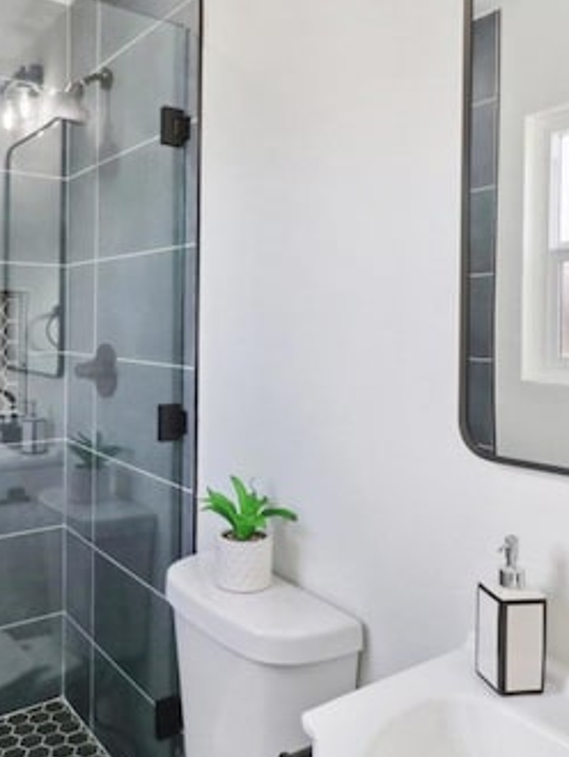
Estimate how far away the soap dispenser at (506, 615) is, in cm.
81.6
